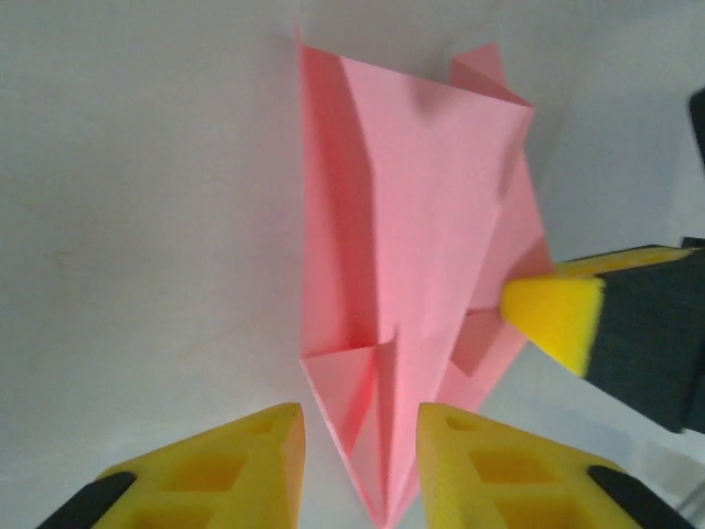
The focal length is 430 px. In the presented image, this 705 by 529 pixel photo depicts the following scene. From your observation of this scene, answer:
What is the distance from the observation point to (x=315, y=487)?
17.6cm

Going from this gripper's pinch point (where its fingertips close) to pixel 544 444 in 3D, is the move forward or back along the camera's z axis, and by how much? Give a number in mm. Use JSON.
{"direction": "back", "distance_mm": 23}

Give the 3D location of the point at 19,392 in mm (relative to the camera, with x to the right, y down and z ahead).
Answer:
(-89, 34, 114)

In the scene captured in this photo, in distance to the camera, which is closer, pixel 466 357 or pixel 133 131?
pixel 133 131

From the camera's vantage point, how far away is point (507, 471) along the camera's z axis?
0.072 metres

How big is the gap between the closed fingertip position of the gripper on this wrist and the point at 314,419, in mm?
83

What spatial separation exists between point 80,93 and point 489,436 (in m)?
0.125

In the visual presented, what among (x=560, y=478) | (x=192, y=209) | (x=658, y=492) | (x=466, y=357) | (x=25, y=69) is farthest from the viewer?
(x=658, y=492)

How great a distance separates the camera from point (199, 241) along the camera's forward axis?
0.135m

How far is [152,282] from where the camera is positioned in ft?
0.421

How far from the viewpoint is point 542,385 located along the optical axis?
265 millimetres

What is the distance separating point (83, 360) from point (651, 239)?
1.199ft

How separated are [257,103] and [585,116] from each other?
0.200 metres

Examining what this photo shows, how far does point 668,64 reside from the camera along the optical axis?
29.6 centimetres

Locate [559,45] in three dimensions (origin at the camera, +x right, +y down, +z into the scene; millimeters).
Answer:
(107, -113, 222)

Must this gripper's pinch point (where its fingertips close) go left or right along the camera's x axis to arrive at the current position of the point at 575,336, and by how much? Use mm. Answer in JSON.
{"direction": "right", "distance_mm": 74}

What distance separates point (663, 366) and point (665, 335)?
0.010 meters

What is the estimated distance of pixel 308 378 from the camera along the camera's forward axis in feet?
0.522

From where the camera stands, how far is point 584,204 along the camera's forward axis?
10.24 inches

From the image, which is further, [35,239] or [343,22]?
[343,22]

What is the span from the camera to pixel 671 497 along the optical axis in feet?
1.502

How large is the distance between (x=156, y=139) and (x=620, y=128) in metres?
0.275

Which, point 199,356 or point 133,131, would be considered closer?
point 133,131

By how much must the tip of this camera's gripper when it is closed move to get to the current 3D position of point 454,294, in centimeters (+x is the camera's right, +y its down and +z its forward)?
(3.5, -2.4, 6.2)

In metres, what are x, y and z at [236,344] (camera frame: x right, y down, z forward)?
(-0.040, 0.027, 0.147)

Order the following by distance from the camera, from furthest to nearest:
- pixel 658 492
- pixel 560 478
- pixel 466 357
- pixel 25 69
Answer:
pixel 658 492, pixel 466 357, pixel 25 69, pixel 560 478

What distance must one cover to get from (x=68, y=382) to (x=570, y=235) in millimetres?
254
